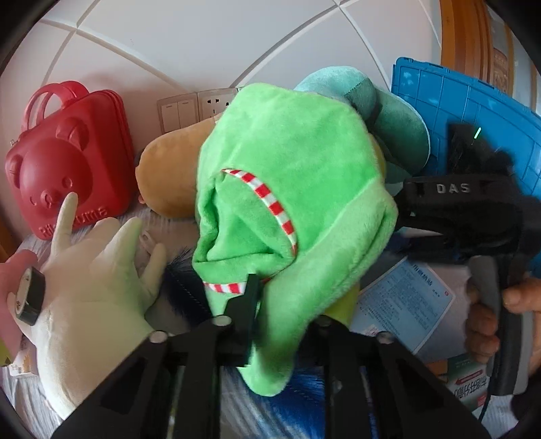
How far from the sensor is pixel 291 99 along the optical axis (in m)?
0.11

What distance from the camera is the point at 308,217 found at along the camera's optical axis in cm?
10.7

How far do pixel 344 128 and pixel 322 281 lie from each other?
3.12 inches

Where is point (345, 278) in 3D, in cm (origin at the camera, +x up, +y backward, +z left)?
(-2.3, -8.8, -3.4)

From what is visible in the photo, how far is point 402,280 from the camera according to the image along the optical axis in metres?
0.22

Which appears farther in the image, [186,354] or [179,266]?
[179,266]

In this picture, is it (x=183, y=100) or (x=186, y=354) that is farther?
(x=183, y=100)

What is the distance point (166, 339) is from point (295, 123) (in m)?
0.12

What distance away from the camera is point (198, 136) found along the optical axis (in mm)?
250

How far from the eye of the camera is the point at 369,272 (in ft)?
0.76

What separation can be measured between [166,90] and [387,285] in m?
0.49

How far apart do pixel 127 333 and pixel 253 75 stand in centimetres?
46.8

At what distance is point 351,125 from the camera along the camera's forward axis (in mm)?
96

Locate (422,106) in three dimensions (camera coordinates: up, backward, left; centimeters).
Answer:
(24.1, -27.7, -30.1)

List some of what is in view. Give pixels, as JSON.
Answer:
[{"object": "blue crate", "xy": [473, 111]}, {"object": "red bear-shaped case", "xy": [67, 158]}]

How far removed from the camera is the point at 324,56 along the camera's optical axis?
0.35 metres

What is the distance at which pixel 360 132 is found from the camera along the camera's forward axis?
96 mm

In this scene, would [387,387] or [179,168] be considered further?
[179,168]
